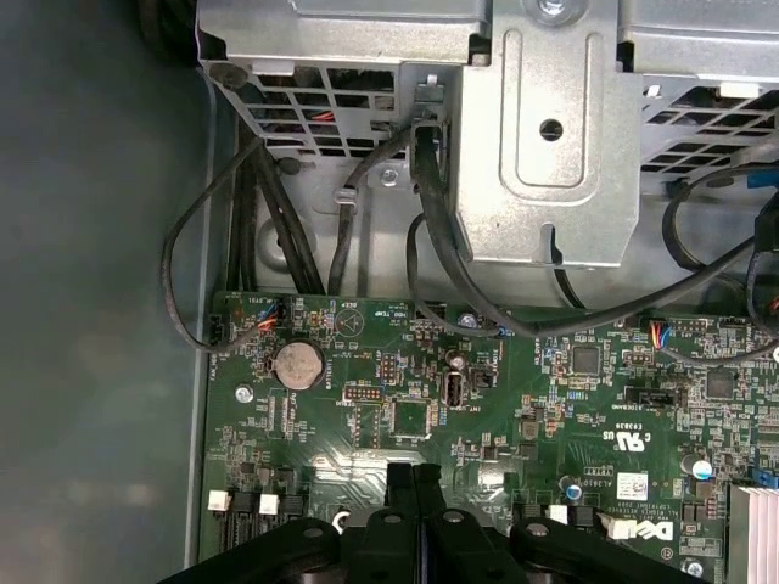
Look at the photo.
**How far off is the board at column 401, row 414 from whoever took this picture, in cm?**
approx. 20.7 cm

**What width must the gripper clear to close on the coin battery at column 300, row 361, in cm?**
approx. 2.3 cm

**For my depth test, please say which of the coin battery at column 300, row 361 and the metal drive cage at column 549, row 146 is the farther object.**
the coin battery

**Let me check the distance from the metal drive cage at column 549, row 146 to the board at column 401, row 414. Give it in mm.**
approx. 126 mm

